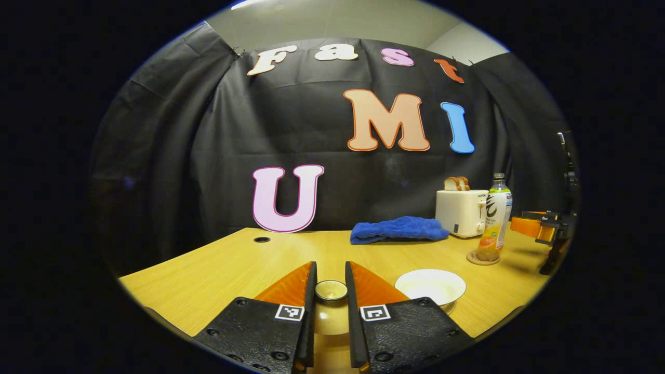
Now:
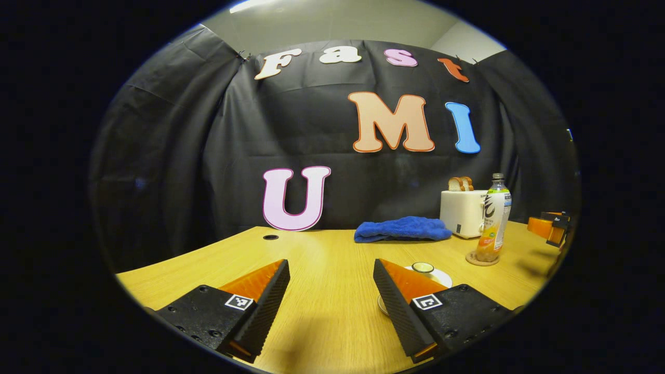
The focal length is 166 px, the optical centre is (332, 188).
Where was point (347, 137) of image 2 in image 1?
[341, 135]
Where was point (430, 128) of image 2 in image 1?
[425, 127]
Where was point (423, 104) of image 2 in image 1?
[418, 103]
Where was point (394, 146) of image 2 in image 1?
[389, 145]
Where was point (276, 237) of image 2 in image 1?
[268, 239]
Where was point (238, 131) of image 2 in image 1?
[228, 127]
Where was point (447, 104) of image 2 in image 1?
[442, 104]
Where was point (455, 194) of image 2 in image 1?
[452, 193]
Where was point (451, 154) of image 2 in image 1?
[445, 154]
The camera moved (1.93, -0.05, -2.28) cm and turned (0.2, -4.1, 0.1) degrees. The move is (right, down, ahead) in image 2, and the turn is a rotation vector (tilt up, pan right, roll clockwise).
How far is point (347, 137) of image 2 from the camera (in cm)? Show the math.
Match in image 1: (341, 135)
Lens distortion: too large to triangulate
Estimated depth ≈ 64.4 cm
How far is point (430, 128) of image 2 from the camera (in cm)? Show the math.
Match in image 1: (425, 127)
Lens distortion: too large to triangulate
Estimated depth ≈ 59.4 cm
